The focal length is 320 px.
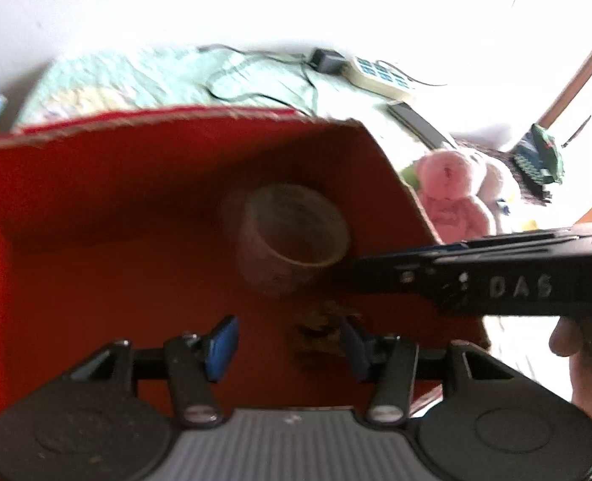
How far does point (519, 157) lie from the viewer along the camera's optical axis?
944 millimetres

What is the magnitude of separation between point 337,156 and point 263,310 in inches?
5.23

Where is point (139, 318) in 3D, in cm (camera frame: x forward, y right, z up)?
(20.1, -11.3, -5.6)

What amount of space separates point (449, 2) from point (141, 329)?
2.611 ft

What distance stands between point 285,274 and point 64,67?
19.08 inches

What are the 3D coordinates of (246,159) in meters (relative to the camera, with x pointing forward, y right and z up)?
(0.207, -0.034, 0.055)

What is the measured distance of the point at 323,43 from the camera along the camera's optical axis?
0.531m

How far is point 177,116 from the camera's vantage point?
0.156 metres

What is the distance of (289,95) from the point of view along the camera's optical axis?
0.431 meters

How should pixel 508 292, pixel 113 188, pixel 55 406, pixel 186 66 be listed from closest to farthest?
pixel 55 406, pixel 508 292, pixel 113 188, pixel 186 66

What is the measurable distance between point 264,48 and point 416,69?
0.379 meters

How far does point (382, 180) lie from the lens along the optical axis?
0.672ft

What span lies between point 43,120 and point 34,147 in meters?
0.251

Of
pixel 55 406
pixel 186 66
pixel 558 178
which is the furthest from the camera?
pixel 558 178

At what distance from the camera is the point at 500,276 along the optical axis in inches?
3.61

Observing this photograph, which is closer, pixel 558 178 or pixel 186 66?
pixel 186 66

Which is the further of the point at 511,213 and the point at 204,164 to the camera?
the point at 511,213

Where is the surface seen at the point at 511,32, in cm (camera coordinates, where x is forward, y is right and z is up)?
(56.6, 59.9, 58.0)

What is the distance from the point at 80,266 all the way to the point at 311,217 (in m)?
0.196

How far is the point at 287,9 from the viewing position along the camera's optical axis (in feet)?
1.457

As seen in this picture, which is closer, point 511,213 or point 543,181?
point 511,213

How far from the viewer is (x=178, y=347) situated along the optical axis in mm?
90

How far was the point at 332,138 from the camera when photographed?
0.711 ft
